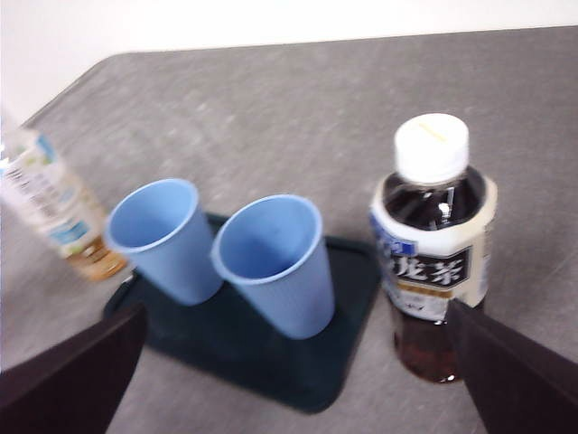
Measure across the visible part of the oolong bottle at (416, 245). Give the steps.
Actual span ~ 5.8 cm
Opposite edges: (375, 241), (489, 253)
Apparent span = sqrt((489 - 375)**2 + (253 - 241)**2) = 115 px
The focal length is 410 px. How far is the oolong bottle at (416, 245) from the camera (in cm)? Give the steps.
Depth = focal length * actual span / apparent span = 410 * 5.8 / 115 = 20.7 cm
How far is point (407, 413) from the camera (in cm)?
29.6
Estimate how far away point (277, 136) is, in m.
0.57
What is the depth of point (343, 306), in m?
0.36
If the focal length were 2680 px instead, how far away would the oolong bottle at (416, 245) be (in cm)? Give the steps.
Depth = focal length * actual span / apparent span = 2680 * 5.8 / 115 = 135.2 cm
